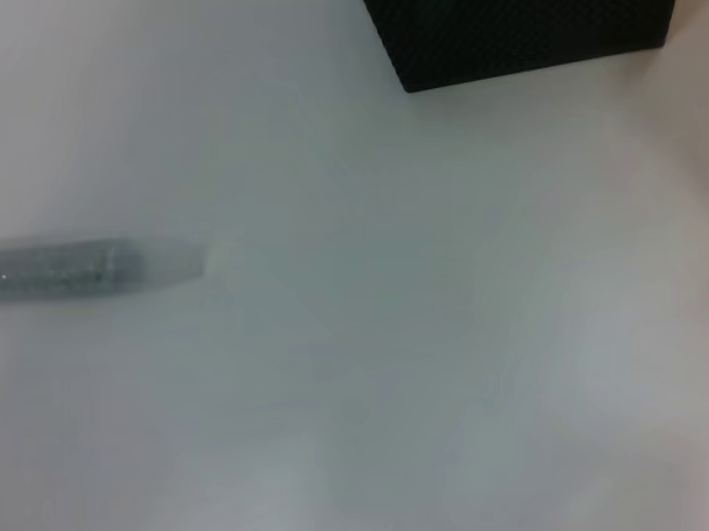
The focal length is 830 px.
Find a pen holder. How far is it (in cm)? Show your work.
Pixel: (529, 2)
Opposite edges: (371, 16), (671, 16)
Size in pixels = 671 - 371 = 300 px
Actual size ~ 7.5 cm
Distance = focal length * actual size / size in pixels = 830 * 7.5 / 300 = 20.8 cm
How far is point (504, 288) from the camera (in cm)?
22.2
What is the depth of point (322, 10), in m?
0.25
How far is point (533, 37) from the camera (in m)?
0.21
